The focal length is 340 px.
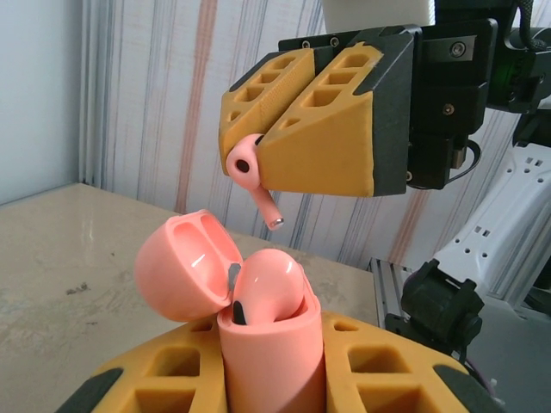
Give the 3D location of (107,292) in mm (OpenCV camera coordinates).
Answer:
(-234, 126, 473)

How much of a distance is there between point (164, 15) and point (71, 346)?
2.151 feet

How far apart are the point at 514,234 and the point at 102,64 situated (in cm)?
85.6

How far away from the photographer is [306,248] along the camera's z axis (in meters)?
0.792

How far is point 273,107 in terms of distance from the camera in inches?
5.03

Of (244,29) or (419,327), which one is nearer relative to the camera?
(419,327)

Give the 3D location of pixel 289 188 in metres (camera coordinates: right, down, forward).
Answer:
(0.006, -0.005, 0.108)

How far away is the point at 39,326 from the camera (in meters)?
0.395

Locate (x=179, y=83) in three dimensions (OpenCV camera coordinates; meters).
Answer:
(-0.207, -0.271, 0.748)

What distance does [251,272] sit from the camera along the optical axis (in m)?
0.069

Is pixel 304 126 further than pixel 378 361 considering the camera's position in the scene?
Yes

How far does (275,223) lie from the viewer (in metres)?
0.113

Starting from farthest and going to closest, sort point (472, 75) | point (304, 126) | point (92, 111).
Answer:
1. point (92, 111)
2. point (472, 75)
3. point (304, 126)

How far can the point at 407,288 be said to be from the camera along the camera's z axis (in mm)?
426

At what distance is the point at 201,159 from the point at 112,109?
24.8 cm

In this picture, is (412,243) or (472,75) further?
(412,243)

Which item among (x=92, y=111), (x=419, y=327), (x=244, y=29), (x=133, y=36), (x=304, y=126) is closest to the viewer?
(x=304, y=126)

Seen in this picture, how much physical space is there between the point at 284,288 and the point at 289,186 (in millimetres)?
47

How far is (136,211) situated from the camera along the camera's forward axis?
72.8cm

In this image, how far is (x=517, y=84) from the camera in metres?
0.217

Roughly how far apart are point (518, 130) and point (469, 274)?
0.200m

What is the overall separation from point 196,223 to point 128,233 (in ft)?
1.996

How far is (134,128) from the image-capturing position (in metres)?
0.802
